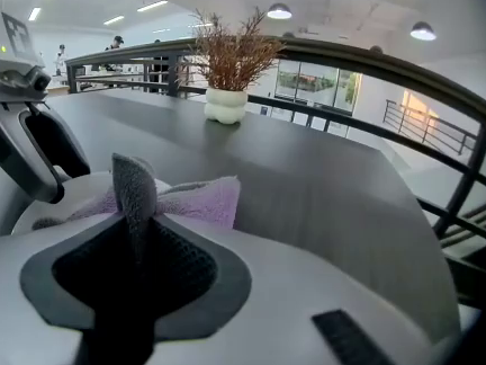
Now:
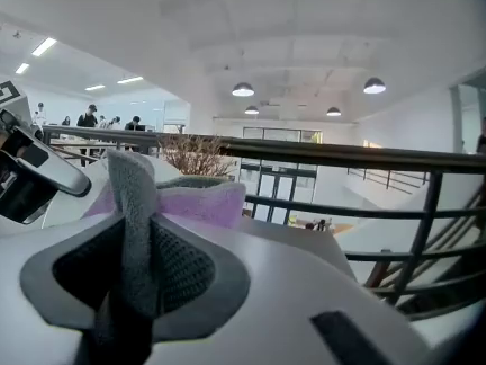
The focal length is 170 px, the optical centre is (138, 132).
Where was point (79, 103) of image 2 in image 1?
[100, 38]
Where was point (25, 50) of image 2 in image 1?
out of view
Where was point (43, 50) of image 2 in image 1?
out of view
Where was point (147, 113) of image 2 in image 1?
hidden
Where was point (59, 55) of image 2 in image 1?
out of view
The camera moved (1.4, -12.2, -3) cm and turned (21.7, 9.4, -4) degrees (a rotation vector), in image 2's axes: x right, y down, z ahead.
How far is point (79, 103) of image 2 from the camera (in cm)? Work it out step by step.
Same point in image 1: (100, 38)
Lens distortion: too large to triangulate
Depth ≈ 689.9 cm
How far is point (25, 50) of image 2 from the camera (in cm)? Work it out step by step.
Same point in image 1: out of view, so can't triangulate
Depth ≈ 454.5 cm
